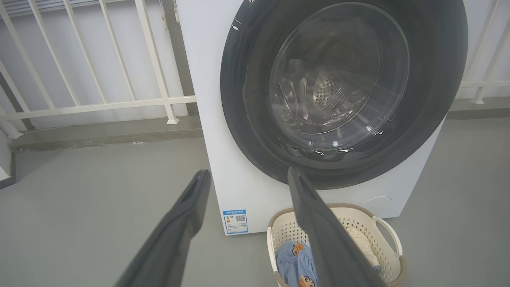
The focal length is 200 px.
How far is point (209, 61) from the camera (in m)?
0.370
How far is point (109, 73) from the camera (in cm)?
112.2
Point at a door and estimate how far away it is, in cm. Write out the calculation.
Location: (247, 99)
Endpoints: (220, 94), (455, 94)
Apparent size = 455 - 220 = 235 px
True size ≈ 47.9 cm
Depth = focal length · true size / apparent size = 200 · 47.9 / 235 = 40.8 cm
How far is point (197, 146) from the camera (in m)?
1.186
